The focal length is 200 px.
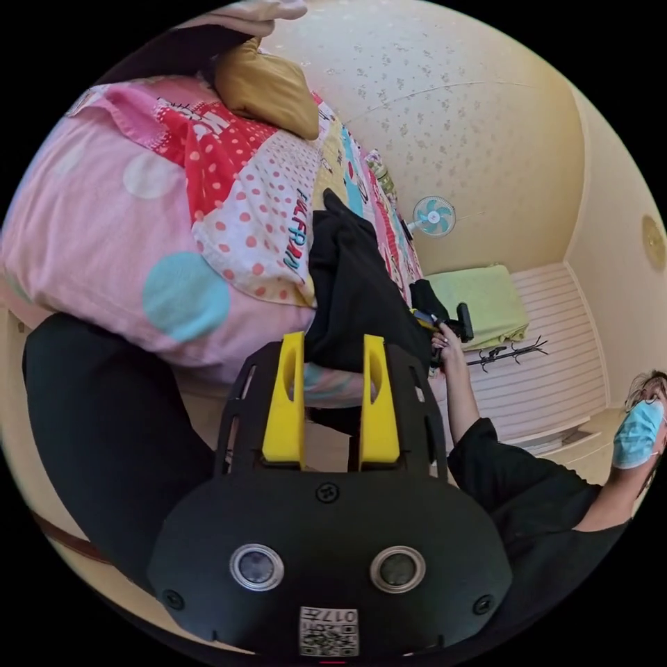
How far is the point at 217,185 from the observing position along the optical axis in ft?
0.414

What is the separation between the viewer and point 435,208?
1.404 m

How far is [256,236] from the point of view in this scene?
142mm

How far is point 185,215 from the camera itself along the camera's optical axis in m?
0.106

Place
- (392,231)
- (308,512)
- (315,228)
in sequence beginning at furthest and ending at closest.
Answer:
(392,231) → (315,228) → (308,512)

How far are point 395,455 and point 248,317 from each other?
157mm

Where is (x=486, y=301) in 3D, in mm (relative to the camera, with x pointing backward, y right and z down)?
(-2073, 1925, -498)

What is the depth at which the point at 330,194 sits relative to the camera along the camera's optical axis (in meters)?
0.337

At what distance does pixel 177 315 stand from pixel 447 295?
9.045ft

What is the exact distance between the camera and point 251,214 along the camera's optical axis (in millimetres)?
138

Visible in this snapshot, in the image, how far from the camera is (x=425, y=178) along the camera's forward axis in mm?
1308

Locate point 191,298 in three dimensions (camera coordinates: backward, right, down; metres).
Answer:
(-0.126, -0.113, -0.032)

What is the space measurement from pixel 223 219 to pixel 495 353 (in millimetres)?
2825

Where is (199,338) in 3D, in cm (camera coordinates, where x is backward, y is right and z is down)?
(-14.2, -11.7, -0.2)

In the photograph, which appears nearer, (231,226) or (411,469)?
(411,469)

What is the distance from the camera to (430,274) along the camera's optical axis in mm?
2507

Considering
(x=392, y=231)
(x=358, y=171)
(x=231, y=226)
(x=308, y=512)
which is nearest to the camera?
(x=308, y=512)

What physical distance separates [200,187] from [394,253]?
2.875 ft

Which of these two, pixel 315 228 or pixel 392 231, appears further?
pixel 392 231

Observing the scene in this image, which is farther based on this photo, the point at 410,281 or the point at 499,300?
the point at 499,300

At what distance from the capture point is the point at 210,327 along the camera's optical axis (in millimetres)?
144

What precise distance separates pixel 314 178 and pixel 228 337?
357 mm

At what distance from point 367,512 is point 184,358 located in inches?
7.37
